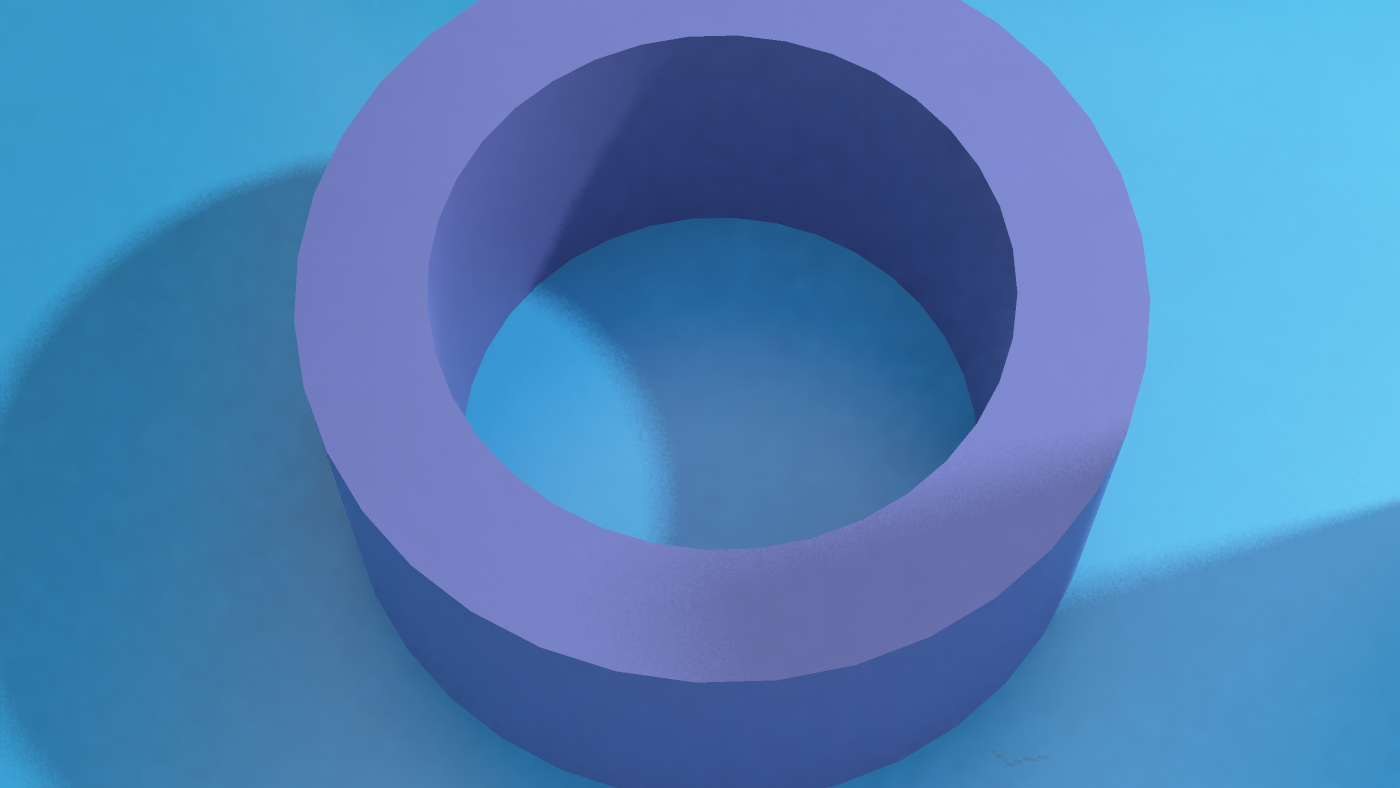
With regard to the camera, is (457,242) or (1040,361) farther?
(457,242)

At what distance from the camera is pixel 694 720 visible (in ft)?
0.942

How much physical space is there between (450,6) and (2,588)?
117mm

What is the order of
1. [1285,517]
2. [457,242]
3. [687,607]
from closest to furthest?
[687,607] → [457,242] → [1285,517]

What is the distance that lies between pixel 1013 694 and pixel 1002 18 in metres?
0.115

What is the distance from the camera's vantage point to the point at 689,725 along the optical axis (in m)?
0.289

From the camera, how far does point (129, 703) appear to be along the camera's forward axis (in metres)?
0.324

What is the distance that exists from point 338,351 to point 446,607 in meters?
0.036

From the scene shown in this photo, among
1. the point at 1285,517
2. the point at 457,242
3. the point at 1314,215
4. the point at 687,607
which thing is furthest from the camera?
the point at 1314,215

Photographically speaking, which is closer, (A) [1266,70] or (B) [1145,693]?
(B) [1145,693]

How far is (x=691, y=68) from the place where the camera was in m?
0.323

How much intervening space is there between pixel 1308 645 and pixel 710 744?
0.091m

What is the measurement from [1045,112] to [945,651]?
0.075 metres

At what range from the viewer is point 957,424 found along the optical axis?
343mm

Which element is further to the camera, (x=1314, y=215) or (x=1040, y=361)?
(x=1314, y=215)

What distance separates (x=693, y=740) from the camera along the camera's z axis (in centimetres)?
29.4

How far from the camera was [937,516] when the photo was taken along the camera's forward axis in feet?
0.933

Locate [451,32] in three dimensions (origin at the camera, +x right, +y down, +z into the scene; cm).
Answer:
(-3.4, -4.9, 31.7)

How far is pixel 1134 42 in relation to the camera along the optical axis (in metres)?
0.374

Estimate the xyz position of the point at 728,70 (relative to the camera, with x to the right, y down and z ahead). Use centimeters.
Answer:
(0.4, -4.5, 32.4)

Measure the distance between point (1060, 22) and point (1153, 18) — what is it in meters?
0.015

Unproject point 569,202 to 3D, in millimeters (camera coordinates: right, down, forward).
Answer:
(-19, -28, 342)

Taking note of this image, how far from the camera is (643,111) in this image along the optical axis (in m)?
0.330
